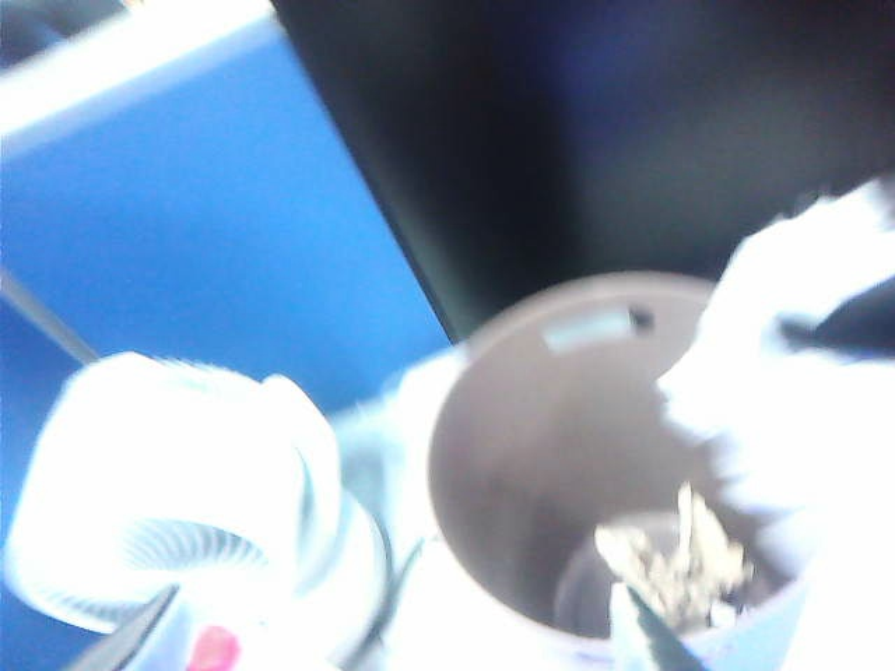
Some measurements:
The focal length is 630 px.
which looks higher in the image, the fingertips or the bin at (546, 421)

the bin at (546, 421)

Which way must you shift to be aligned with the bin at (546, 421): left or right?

right

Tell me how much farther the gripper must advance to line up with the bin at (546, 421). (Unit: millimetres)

288 mm

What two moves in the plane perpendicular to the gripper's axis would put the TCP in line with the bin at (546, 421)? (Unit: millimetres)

right: 66 mm; down: 181 mm

